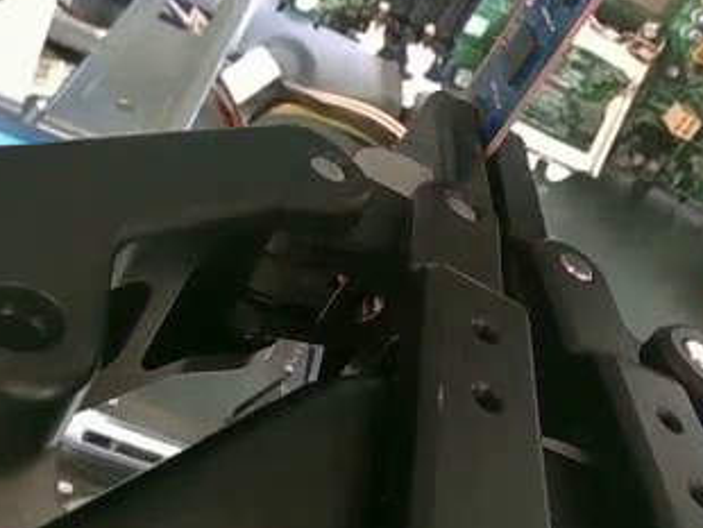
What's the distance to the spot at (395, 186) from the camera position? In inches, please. Maybe 4.7 inches.
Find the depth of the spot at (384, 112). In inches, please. Looks like 15.1 inches.
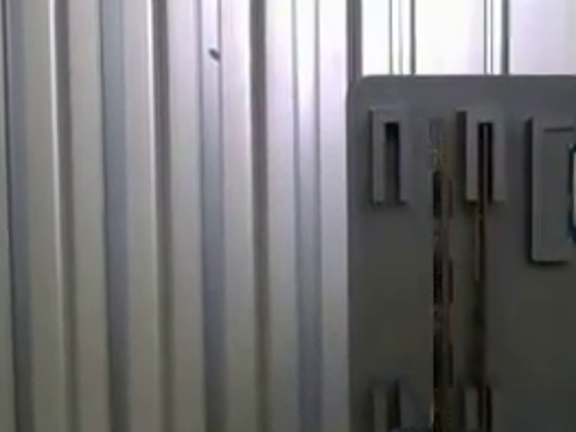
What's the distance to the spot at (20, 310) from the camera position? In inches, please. Maybe 14.7 inches.
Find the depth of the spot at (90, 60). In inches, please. Looks like 14.2 inches.
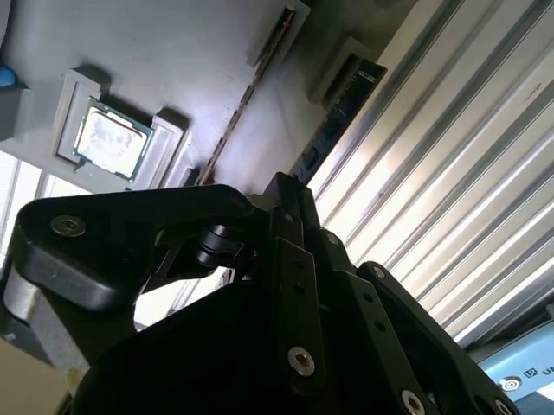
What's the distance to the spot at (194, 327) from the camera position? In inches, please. Maybe 2.8 inches.
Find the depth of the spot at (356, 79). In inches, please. Looks like 5.4 inches.
